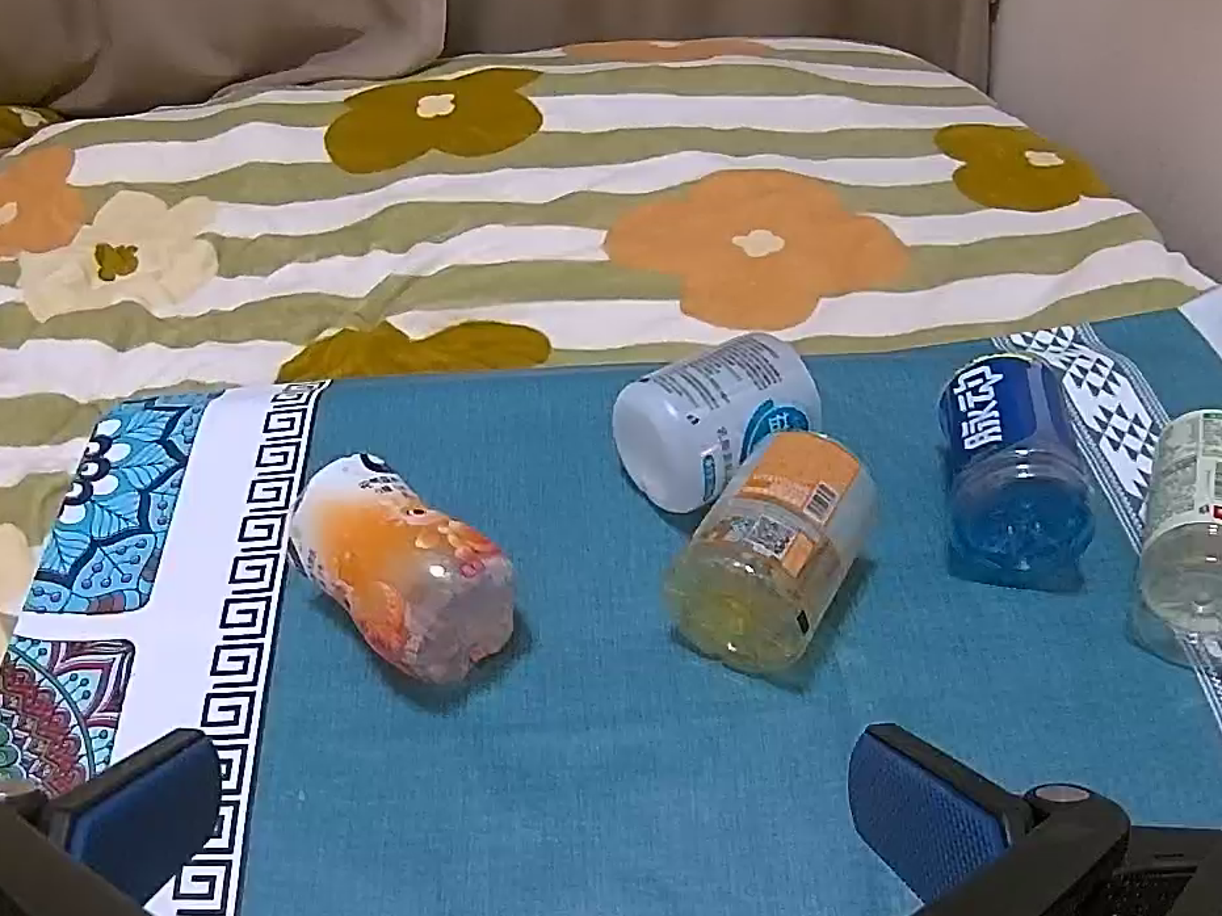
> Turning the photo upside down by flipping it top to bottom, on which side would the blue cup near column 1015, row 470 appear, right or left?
right
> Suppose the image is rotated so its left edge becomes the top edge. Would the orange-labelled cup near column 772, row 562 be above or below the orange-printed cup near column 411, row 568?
below
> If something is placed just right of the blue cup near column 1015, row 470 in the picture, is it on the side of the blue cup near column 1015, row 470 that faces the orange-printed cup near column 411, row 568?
no
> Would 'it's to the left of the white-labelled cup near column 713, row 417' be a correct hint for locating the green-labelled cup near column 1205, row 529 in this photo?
no
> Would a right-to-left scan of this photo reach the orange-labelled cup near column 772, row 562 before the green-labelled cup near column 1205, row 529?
no
